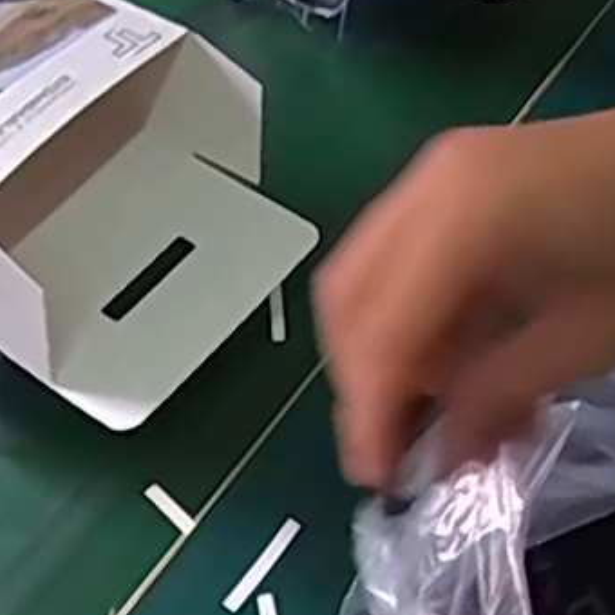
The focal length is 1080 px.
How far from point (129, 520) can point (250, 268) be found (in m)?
0.13

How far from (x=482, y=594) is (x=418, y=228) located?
0.13 meters

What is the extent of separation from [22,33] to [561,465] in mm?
295

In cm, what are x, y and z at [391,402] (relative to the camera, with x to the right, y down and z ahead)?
(2.1, 2.4, 27.2)

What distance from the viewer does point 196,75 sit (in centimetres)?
49.8

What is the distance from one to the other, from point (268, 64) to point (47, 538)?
350 millimetres

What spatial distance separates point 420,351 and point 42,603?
284 mm

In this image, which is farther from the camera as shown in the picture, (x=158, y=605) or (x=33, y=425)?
(x=33, y=425)

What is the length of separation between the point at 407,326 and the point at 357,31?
43.3 cm

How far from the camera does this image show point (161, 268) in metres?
0.50

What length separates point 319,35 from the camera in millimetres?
677

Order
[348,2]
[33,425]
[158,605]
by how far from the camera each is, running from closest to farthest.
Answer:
[158,605] → [33,425] → [348,2]

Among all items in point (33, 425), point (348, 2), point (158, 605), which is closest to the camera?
point (158, 605)

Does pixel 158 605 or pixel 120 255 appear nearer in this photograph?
pixel 158 605

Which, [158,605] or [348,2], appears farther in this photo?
[348,2]

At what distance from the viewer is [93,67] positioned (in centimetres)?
46.4

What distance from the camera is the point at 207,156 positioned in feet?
1.71

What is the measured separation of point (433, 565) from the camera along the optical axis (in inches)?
13.25

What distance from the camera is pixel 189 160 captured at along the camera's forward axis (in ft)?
1.74

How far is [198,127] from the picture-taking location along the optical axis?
51.7cm

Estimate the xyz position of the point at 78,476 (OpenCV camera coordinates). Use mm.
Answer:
(-103, 77, 505)

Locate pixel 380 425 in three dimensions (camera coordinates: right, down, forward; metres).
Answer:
(0.019, 0.030, 0.276)

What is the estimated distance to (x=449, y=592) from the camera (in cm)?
33.1
